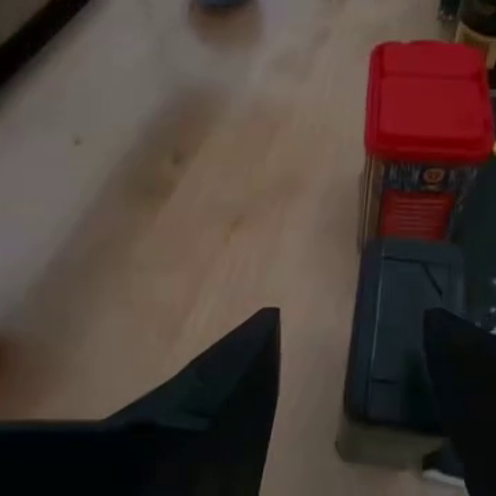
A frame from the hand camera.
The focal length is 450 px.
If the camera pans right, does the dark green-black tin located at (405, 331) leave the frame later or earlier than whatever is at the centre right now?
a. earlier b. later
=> b. later
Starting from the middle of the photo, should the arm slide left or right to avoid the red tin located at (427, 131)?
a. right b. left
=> b. left
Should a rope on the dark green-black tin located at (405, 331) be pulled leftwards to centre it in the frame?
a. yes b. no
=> a. yes
